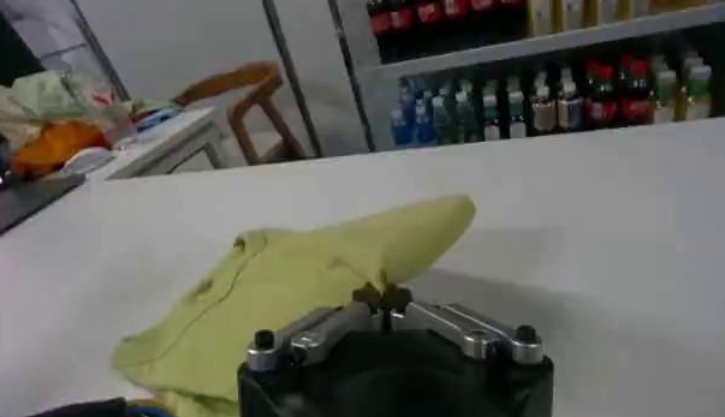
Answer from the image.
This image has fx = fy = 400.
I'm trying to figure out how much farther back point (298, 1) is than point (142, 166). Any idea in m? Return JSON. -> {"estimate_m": 0.89}
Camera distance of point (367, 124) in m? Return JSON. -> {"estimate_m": 1.26}
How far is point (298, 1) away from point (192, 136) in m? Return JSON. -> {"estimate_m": 1.06}
